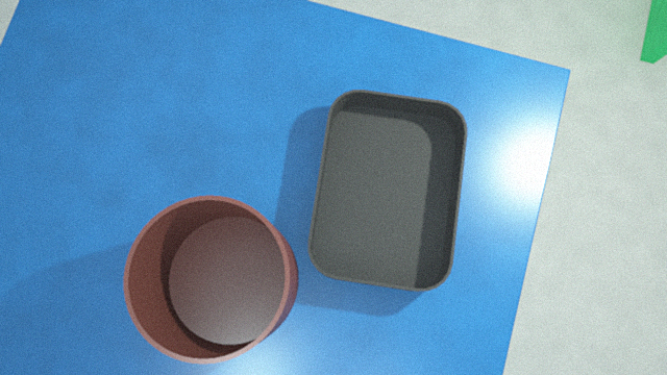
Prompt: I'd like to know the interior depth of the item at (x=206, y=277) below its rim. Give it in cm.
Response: Approximately 13.2 centimetres.

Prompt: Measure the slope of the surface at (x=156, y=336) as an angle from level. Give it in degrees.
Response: Approximately 89°.

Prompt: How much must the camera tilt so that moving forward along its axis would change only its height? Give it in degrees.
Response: Approximately 10°.

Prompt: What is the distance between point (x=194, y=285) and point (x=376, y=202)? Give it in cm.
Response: Approximately 24.4 centimetres.

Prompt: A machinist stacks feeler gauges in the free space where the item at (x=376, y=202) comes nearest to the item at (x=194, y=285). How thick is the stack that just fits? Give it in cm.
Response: Approximately 1.8 centimetres.

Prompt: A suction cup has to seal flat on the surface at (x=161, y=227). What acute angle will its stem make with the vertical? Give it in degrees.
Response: Approximately 90°.

